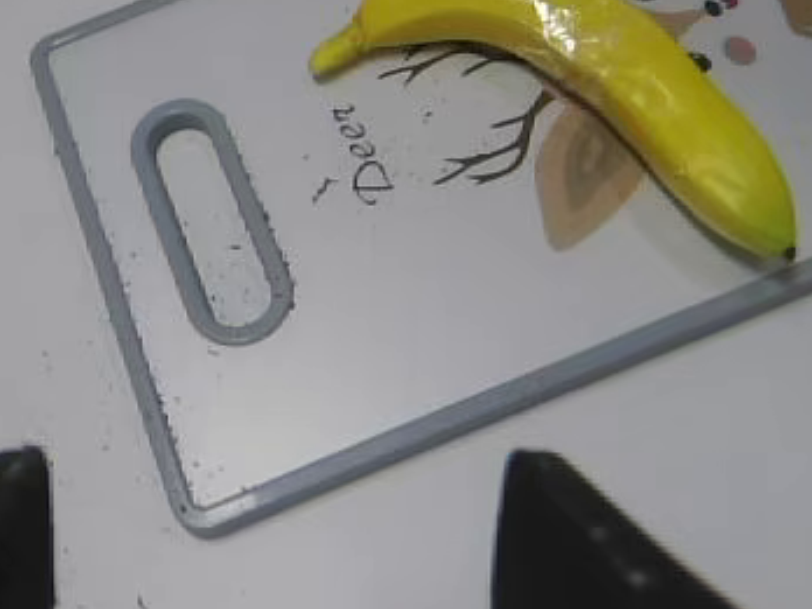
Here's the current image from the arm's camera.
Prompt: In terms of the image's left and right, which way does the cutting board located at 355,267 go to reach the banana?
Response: right

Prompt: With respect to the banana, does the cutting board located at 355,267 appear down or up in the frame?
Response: down

